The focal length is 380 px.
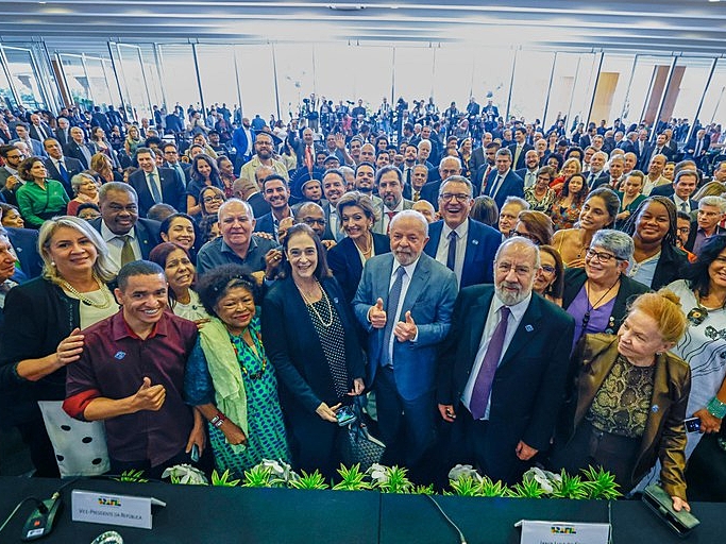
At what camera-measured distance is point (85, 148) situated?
25.6ft

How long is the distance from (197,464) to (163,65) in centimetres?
2091

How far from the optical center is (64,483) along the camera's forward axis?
1511mm

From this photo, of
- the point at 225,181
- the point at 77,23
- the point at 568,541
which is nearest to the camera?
the point at 568,541

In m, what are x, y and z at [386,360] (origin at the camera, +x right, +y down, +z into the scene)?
(0.15, 0.56, 2.40)

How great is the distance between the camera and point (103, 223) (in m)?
3.11

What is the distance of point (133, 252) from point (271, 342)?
1.83 meters

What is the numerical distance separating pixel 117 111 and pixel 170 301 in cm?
1893

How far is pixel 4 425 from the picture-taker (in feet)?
6.63

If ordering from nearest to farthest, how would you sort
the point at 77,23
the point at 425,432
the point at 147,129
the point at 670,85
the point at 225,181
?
the point at 425,432 < the point at 225,181 < the point at 77,23 < the point at 147,129 < the point at 670,85

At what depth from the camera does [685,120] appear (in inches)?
630

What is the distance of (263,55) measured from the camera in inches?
683

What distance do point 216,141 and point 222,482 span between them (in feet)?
30.5

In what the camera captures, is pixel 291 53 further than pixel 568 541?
Yes

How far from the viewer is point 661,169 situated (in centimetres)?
532

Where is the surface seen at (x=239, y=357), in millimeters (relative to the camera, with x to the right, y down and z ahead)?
(-618, 432, 1960)

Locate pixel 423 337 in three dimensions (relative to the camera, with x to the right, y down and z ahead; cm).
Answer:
(35, 37, 216)

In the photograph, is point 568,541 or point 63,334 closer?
point 568,541

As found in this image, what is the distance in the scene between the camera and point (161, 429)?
1882 mm

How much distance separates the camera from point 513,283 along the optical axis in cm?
184

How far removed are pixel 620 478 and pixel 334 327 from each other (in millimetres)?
1633

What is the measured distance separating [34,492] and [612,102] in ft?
80.6

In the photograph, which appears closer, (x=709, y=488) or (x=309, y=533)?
(x=309, y=533)
